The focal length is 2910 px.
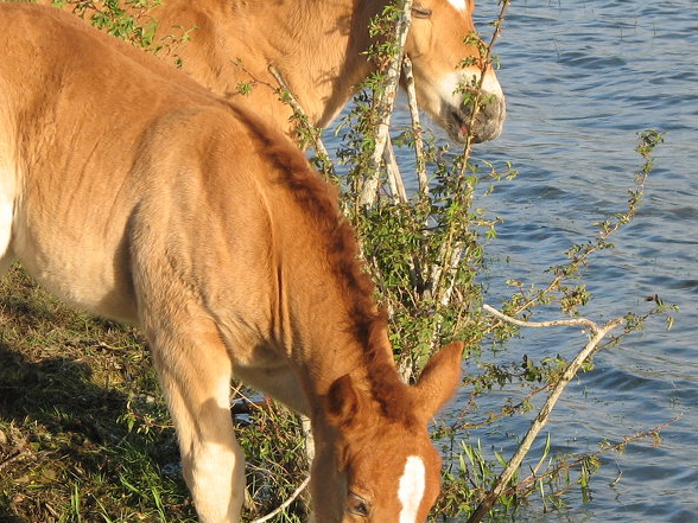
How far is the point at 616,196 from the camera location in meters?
22.0

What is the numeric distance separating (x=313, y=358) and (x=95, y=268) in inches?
44.3

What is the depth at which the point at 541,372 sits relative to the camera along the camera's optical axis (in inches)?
546

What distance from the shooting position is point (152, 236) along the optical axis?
10.6 m

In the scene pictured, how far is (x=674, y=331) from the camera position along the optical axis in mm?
18505

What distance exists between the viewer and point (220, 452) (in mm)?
10561

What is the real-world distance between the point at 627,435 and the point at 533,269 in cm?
355

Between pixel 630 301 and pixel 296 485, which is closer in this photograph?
pixel 296 485

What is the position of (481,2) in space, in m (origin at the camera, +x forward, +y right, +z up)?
(27.80, 1.26, 2.47)

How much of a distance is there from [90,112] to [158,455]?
123 inches

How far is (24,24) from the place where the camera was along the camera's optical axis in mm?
11351

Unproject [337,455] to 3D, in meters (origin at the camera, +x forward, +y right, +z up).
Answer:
(9.75, -0.04, -0.65)

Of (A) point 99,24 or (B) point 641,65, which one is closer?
(A) point 99,24

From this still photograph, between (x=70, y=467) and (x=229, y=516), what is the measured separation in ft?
9.29

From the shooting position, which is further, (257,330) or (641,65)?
(641,65)

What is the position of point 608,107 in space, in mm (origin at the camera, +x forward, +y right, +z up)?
(24719, 2196, 1307)

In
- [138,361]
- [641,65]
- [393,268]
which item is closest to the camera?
[393,268]

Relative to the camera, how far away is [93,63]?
37.0 feet

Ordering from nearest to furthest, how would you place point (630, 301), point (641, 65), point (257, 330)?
point (257, 330) → point (630, 301) → point (641, 65)

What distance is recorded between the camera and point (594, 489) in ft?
50.4

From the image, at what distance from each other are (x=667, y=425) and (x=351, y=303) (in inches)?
249

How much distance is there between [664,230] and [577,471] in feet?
18.8

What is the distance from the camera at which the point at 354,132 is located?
43.5ft
